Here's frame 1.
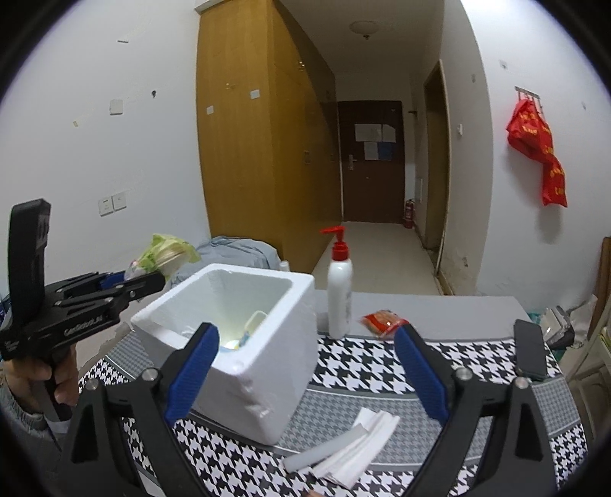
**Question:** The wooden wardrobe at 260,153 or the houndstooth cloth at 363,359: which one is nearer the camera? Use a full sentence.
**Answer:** Comparing the wooden wardrobe at 260,153 with the houndstooth cloth at 363,359, the nearer to the camera is the houndstooth cloth.

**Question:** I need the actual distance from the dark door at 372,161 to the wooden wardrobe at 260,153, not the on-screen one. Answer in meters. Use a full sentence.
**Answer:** distance from the dark door at 372,161 to the wooden wardrobe at 260,153 is roughly 2.64 meters

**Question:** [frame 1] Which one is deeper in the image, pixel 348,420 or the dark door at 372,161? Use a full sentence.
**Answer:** Of the dark door at 372,161 and pixel 348,420, the camera is farther from the dark door at 372,161.

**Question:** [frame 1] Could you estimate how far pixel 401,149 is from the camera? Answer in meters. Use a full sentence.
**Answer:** The distance from the camera to pixel 401,149 comes out to 3.18 meters.

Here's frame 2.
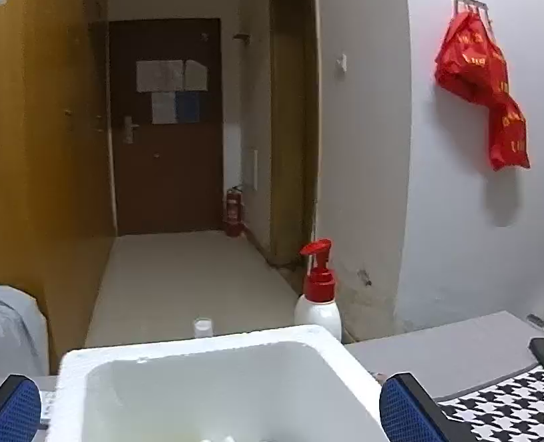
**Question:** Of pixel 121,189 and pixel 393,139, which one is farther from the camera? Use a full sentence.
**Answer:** From the camera's viewpoint, the farther of pixel 393,139 and pixel 121,189 is pixel 121,189.

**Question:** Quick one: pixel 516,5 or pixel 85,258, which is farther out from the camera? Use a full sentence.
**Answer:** Comparing pixel 516,5 and pixel 85,258, the more distant object is pixel 85,258.

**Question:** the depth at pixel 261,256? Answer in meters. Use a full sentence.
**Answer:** Relative to the camera, pixel 261,256 sits at a depth of 3.29 meters.

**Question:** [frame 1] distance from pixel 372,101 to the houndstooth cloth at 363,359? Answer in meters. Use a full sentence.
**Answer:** The distance of pixel 372,101 from the houndstooth cloth at 363,359 is about 3.87 meters.

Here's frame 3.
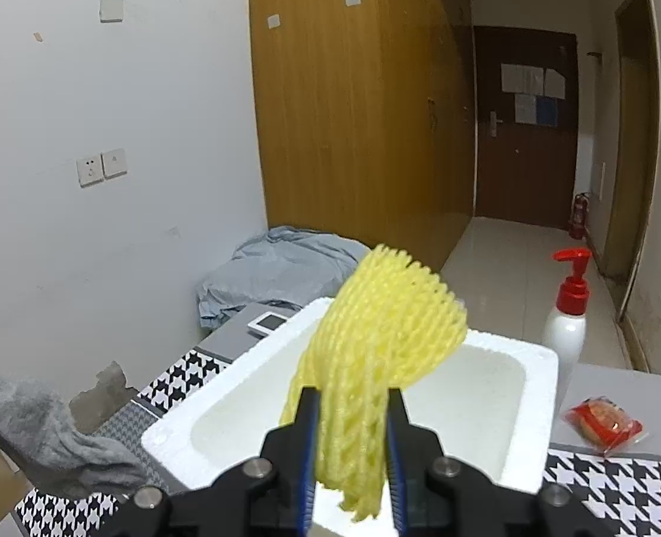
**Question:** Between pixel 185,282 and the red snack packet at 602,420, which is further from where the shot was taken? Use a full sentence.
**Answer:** Of the red snack packet at 602,420 and pixel 185,282, the more distant from the viewpoint is pixel 185,282.

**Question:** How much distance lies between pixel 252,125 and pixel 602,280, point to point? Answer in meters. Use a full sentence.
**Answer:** In the real scene, pixel 252,125 and pixel 602,280 are separated by 2.54 meters, point to point.

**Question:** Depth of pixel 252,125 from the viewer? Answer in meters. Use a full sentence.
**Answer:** The distance from the camera to pixel 252,125 is 1.49 meters.

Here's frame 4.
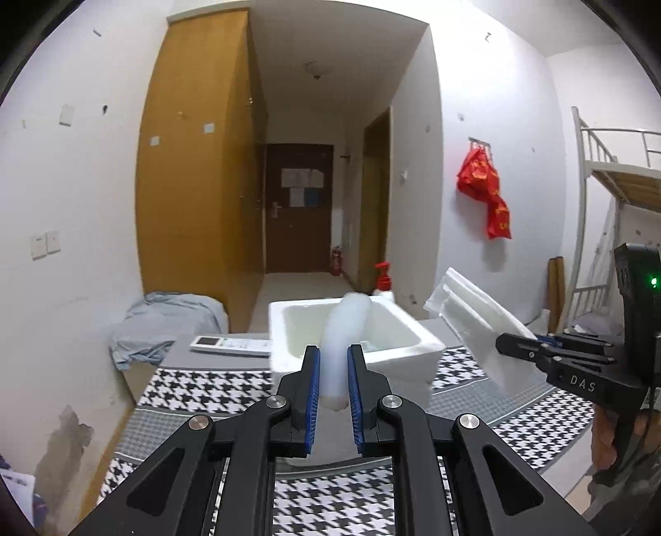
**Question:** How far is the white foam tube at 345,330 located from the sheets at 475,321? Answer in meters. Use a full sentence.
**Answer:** Measured point to point, the white foam tube at 345,330 and the sheets at 475,321 are 0.13 meters apart.

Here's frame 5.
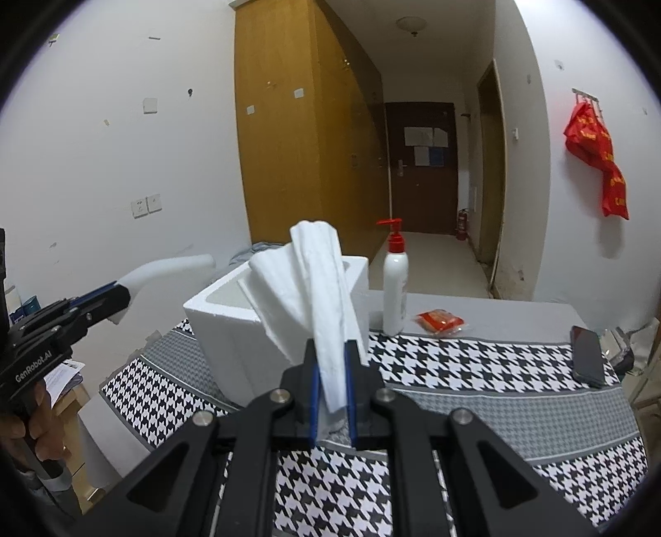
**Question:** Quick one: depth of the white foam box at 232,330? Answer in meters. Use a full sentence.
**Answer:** The scene depth at the white foam box at 232,330 is 0.23 meters.

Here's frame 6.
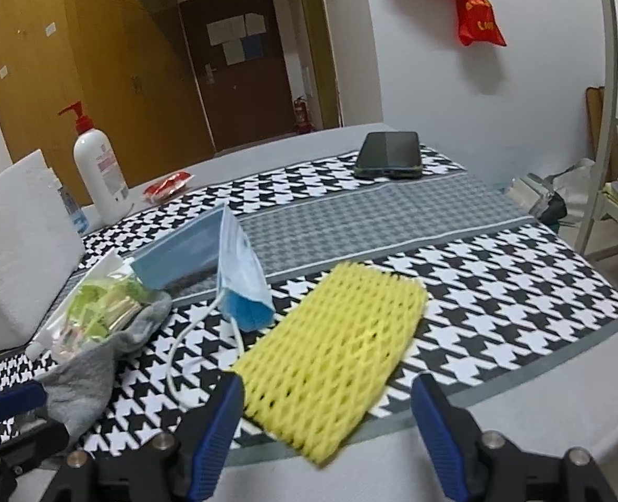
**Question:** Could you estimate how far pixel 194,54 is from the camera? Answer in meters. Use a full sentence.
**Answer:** Pixel 194,54 lies at roughly 3.06 meters from the camera.

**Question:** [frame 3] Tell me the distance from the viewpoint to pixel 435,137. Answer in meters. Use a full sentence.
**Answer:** Pixel 435,137 sits 1.93 meters from the camera.

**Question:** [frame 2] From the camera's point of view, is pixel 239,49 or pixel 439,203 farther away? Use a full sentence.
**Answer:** Of pixel 439,203 and pixel 239,49, the one farther from the camera is pixel 239,49.

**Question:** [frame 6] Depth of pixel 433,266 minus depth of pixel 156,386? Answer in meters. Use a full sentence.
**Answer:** The camera's distance to pixel 433,266 is greater than its distance to pixel 156,386 by 0.04 meters.

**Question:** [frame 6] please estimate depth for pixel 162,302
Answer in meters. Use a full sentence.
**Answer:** Relative to the camera, pixel 162,302 sits at a depth of 0.22 meters.

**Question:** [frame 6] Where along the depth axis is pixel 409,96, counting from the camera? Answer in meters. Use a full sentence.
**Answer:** The picture puts pixel 409,96 at a depth of 1.21 meters.

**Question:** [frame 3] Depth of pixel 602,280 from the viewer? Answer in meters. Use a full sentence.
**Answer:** The depth of pixel 602,280 is 2.15 meters.

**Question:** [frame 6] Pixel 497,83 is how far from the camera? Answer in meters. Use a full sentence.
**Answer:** Measured from the camera, pixel 497,83 is 1.18 meters away.

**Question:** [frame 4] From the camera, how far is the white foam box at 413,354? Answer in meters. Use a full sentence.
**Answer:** From the lens, the white foam box at 413,354 is about 0.24 meters away.

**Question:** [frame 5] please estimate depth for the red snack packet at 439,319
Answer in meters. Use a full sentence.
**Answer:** The range from the camera to the red snack packet at 439,319 is 0.42 meters.

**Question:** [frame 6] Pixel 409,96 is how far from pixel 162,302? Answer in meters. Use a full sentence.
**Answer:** The distance of pixel 162,302 from pixel 409,96 is about 1.33 meters.

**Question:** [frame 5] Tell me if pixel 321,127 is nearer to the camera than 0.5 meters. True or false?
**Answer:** false

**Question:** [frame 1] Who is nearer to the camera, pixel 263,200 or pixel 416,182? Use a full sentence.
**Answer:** Of pixel 263,200 and pixel 416,182, nearest the camera position is pixel 263,200.

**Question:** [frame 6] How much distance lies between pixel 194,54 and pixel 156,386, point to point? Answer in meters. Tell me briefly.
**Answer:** Straight-line distance, pixel 194,54 to pixel 156,386: 3.98 meters.

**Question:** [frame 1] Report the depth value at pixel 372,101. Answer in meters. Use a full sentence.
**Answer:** Measured from the camera, pixel 372,101 is 2.98 meters away.

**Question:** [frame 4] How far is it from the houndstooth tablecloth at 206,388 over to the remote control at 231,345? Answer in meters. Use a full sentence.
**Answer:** The distance separating the houndstooth tablecloth at 206,388 and the remote control at 231,345 is roughly 0.13 meters.

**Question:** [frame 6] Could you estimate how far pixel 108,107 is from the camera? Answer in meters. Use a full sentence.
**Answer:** The distance from the camera to pixel 108,107 comes out to 1.31 meters.

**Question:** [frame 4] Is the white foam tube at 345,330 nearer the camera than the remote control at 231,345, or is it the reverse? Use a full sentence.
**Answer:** The white foam tube at 345,330 and the remote control at 231,345 differ in depth, and the closer of them is the white foam tube.

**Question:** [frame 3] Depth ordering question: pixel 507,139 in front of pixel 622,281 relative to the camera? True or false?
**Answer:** false

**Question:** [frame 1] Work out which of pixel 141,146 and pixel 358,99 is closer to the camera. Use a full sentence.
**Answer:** Comparing how far pixel 141,146 and pixel 358,99 are from the camera, the nearer is pixel 141,146.

